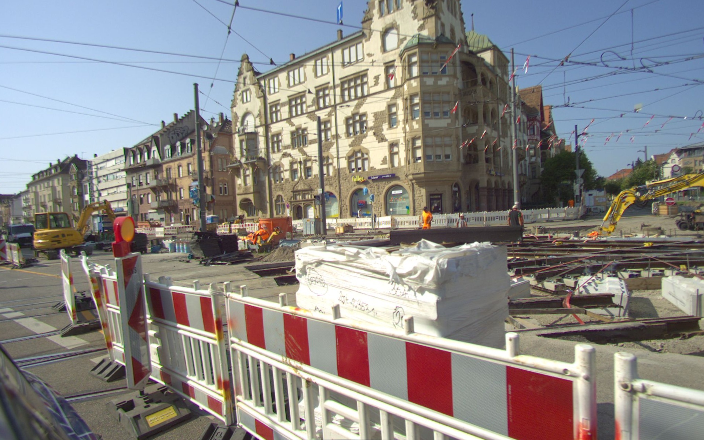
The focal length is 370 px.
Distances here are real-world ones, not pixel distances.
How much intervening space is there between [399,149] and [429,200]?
5.37m

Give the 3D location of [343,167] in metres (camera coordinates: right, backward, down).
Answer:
(-0.34, -37.74, -5.12)

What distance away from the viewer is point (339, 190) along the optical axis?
125ft

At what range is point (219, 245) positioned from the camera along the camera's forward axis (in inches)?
591

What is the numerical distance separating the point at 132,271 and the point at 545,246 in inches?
634

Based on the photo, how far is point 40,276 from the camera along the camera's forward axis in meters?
15.6

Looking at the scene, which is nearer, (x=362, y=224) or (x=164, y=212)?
(x=362, y=224)

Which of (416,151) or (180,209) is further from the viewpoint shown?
(180,209)

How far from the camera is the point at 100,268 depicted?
16.8 metres

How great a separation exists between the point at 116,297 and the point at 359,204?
29.2m

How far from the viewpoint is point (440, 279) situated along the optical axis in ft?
30.9

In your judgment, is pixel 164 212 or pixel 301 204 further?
pixel 164 212

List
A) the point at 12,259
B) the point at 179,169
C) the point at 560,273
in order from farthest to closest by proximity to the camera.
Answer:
1. the point at 179,169
2. the point at 12,259
3. the point at 560,273

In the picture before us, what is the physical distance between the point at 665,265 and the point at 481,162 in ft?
88.1

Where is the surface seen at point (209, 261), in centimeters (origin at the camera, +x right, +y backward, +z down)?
(-541, -1445, 166)

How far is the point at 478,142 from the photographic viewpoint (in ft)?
114

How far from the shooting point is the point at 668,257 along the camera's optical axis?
9.74m

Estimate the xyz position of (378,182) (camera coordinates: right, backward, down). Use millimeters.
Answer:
(3068, -35238, -3427)

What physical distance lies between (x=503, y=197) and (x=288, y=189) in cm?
2447

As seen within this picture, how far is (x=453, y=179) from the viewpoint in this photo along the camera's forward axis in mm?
32392

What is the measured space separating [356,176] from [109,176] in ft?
204

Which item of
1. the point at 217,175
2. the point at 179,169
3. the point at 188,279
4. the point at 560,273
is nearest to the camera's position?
the point at 560,273

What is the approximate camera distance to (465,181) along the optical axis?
35.7 metres
